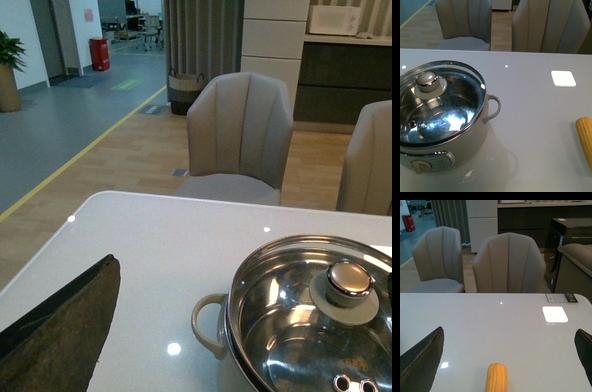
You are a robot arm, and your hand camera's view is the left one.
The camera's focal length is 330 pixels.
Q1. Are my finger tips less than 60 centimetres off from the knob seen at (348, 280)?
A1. Yep.

